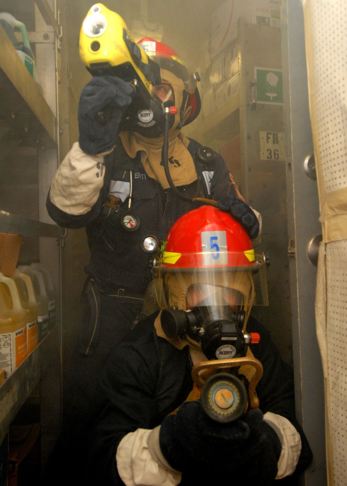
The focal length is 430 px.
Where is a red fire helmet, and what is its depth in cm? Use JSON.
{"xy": [208, 241], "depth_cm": 105.4}
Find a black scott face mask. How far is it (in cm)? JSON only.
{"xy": [209, 327], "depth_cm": 96.8}
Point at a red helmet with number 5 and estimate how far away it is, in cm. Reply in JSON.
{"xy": [209, 261], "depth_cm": 103.0}
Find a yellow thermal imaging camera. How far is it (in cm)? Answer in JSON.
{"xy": [117, 56], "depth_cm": 102.8}
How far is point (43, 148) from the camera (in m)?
1.44
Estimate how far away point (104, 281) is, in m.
1.38
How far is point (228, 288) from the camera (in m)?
1.06
